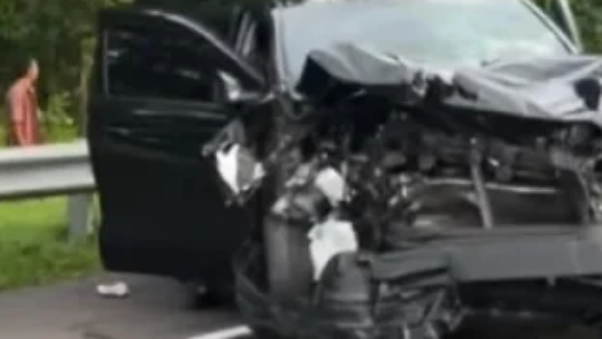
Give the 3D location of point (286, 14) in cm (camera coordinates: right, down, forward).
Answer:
(-7, -77, 1094)

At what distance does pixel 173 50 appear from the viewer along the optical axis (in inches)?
431

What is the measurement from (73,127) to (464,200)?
20.2m

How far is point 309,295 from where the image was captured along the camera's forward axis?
9.64 metres

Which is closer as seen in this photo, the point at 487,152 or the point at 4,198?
the point at 487,152

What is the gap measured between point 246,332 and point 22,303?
1596 mm

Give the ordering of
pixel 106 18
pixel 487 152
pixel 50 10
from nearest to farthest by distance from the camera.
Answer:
pixel 487 152, pixel 106 18, pixel 50 10

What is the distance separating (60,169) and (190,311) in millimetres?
2750

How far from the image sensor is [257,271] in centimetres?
1005

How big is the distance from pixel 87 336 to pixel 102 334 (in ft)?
0.27

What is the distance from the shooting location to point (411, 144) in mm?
9493

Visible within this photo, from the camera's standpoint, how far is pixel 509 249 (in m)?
9.33

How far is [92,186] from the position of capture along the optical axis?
44.5 ft

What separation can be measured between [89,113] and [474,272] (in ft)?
9.88

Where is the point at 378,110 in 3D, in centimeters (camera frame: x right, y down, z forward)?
(33, -26, 955)

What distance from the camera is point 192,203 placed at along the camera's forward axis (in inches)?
417

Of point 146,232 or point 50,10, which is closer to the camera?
point 146,232

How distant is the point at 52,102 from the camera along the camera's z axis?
98.8 ft

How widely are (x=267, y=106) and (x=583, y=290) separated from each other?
1.64 meters

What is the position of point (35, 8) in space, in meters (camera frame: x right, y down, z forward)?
(-3.68, -2.23, 30.64)

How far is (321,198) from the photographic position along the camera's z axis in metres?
9.60

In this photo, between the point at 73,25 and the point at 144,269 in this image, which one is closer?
the point at 144,269

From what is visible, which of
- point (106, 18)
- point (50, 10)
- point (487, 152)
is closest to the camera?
point (487, 152)
